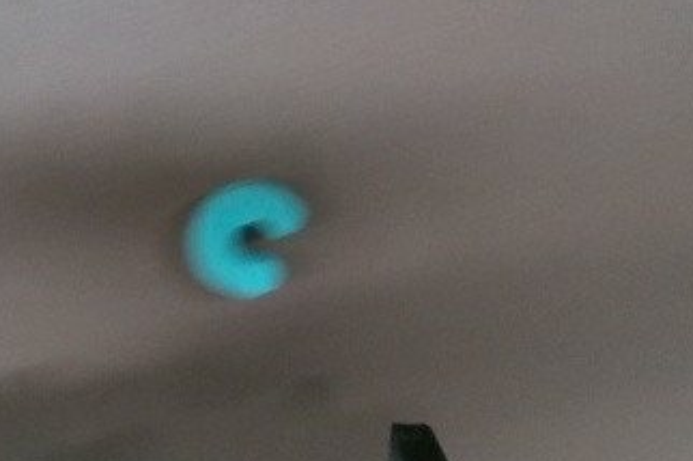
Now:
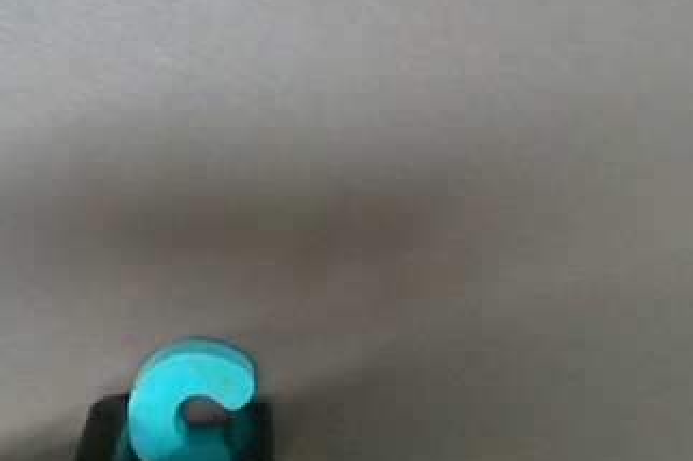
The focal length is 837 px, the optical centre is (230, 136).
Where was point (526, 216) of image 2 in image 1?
[508, 93]
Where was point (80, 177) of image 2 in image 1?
[156, 14]
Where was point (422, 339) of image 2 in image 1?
[415, 183]
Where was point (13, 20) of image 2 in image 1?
out of view
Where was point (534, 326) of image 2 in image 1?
[502, 183]
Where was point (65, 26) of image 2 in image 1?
out of view
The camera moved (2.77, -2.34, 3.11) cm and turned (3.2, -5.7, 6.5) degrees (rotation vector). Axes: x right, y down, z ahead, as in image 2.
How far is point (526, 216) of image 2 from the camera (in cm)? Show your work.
Match in image 1: (508, 93)
Lens distortion: small
Without the rotation = (508, 93) rotated by (-3.2, 5.7, -6.5) degrees = (599, 102)
Shift in y = 102 - 216 = -114 px
Pixels from centre = 102 - 136 = -34 px
Depth = (focal length × move down - pixels from centre × move ahead) / shift = (837 × (-2.34) - (-34) × 3.11) / (-114) = (-1958.58 - (-105.74)) / (-114) = -1852.84 / (-114) = 16.3 cm
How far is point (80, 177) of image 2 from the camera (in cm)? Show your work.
Match in image 1: (156, 14)
Lens distortion: small
Without the rotation = (156, 14) rotated by (-3.2, 5.7, -6.5) degrees = (229, 66)
Shift in x = 229 - 80 = 149 px
Pixels from centre = 229 - 230 = -1 px
Depth = (focal length × move right - pixels from centre × move ahead) / shift = (837 × 2.77 - (-1) × 3.11) / 149 = (2318.49 - (-3.11)) / 149 = 2321.6 / 149 = 15.6 cm
